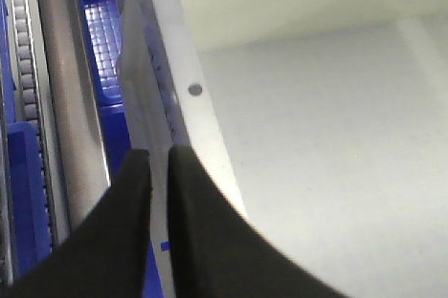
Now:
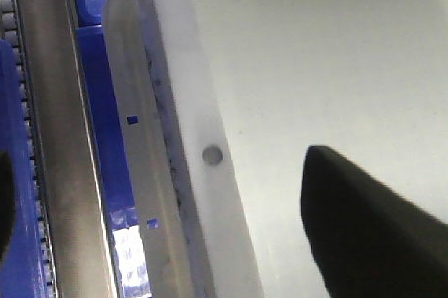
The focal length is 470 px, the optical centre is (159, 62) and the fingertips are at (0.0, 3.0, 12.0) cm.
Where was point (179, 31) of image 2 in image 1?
[169, 13]
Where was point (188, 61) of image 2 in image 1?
[176, 31]
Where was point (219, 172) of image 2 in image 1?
[199, 98]
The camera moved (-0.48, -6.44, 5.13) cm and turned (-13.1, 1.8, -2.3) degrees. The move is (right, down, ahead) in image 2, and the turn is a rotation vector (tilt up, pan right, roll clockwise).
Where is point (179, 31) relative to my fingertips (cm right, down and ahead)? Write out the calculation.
Same point in image 1: (169, 13)
Lens distortion: small
With the camera's turn undone = (169, 13) rotated by (13.1, -1.8, 2.3) degrees = (159, -100)
Parallax in y = -100 - 31 = -131 px
Pixels from centre = -100 - 62 = -162 px
Depth = (focal length * move down - pixels from centre * move ahead) / parallax = (470 * (-6.44) - (-162) * 5.13) / (-131) = (-3026.8 - (-831.06)) / (-131) = -2195.74 / (-131) = 16.8 cm
Right of the camera = (x - centre x) * depth / focal length = (179 - 159) * 16.8 / 470 = 0.7 cm
Down from the camera = (y - centre y) * depth / focal length = (31 - 62) * 16.8 / 470 = -1.1 cm
Offset = (right, down, depth) - fingertips = (0.7, -1.1, 16.8) - (0.0, 3.0, 12.0) = (0.7, -4.1, 4.8) cm
Between the fingers? no
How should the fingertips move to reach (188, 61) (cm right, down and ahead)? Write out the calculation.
Same point in image 1: (176, 31)
Lens distortion: small
With the camera's turn undone = (176, 31) rotated by (13.1, -1.8, 2.3) degrees = (165, -80)
Parallax in y = -80 - 61 = -141 px
Pixels from centre = -80 - 62 = -142 px
Depth = (focal length * move down - pixels from centre * move ahead) / parallax = (470 * (-6.44) - (-142) * 5.13) / (-141) = (-3026.8 - (-728.46)) / (-141) = -2298.34 / (-141) = 16.3 cm
Right of the camera = (x - centre x) * depth / focal length = (188 - 159) * 16.3 / 470 = 1.0 cm
Down from the camera = (y - centre y) * depth / focal length = (61 - 62) * 16.3 / 470 = 0.0 cm
Offset = (right, down, depth) - fingertips = (1.0, 0.0, 16.3) - (0.0, 3.0, 12.0) = (1.0, -3.0, 4.3) cm
Between the fingers? no
